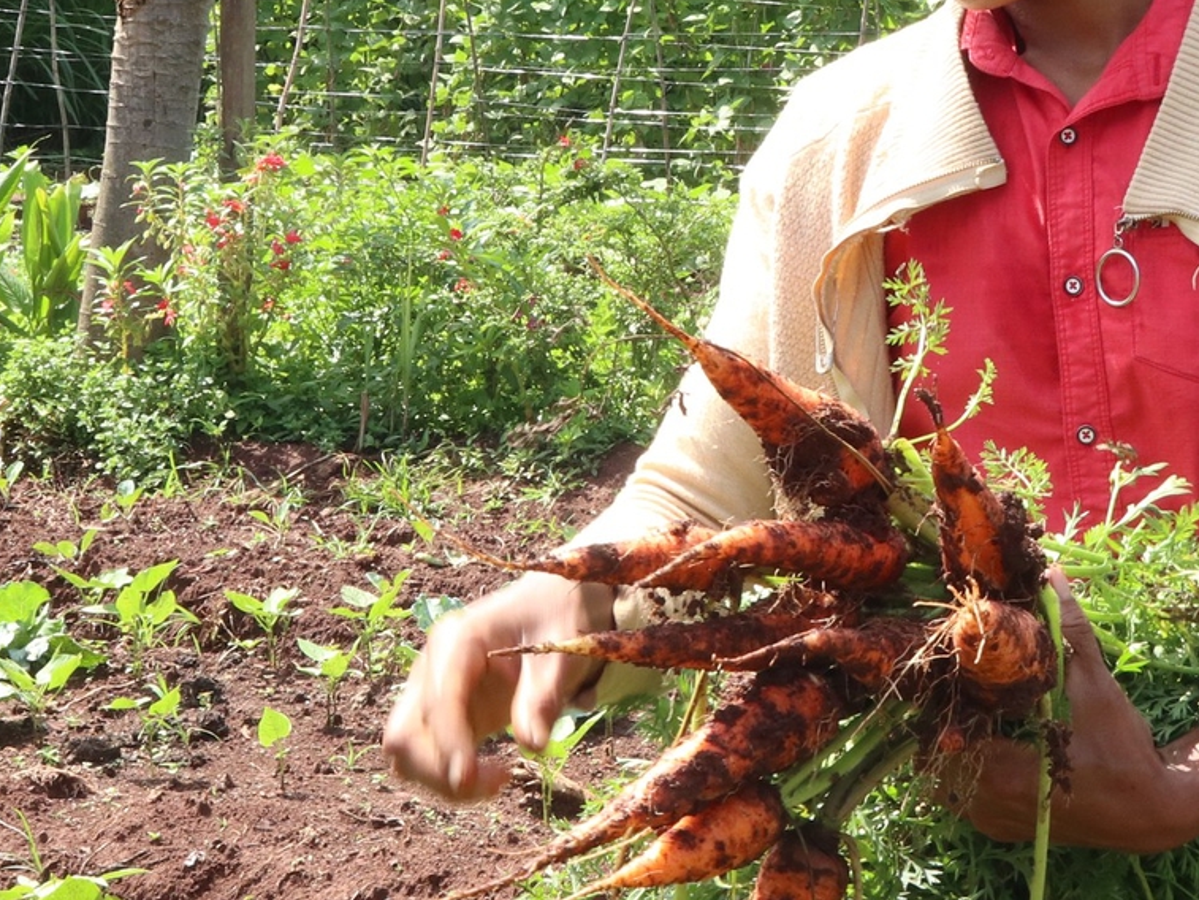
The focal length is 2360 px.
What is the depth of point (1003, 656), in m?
1.268
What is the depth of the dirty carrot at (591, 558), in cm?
143.7
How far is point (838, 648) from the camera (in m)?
1.344
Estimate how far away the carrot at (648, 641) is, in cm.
139.4
